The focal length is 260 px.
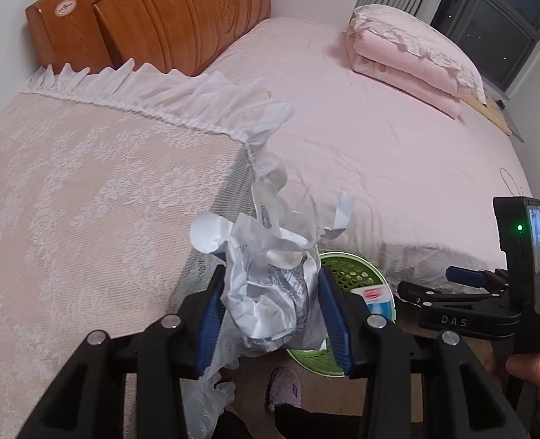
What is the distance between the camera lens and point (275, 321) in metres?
0.103

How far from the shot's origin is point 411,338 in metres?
0.067

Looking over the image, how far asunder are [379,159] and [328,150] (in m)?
0.176

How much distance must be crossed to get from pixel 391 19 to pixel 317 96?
1.991 feet

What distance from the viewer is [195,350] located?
68mm

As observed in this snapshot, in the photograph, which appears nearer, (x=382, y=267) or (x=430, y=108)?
(x=382, y=267)

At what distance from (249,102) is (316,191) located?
0.391 metres

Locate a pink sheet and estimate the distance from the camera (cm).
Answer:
[360,131], 80.2 cm

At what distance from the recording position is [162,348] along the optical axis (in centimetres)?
6.4

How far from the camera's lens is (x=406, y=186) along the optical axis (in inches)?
27.90

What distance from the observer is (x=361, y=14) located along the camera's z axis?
827 millimetres

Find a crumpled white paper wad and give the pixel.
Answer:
(273, 288)

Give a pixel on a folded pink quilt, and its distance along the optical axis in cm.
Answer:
(409, 68), 89.4 cm

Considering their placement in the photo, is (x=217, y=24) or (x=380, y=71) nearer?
(x=217, y=24)

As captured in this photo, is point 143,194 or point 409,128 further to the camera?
point 409,128

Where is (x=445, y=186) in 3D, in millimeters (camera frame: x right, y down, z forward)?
(624, -115, 746)

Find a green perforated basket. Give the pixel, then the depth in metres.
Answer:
(354, 271), 0.578 metres

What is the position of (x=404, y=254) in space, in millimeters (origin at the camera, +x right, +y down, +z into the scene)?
(371, 98, 629)

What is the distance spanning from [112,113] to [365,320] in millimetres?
366

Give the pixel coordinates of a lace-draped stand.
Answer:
[70,213]

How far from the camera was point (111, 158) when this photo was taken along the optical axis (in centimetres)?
24.3

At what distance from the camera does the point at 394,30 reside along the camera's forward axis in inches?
31.61
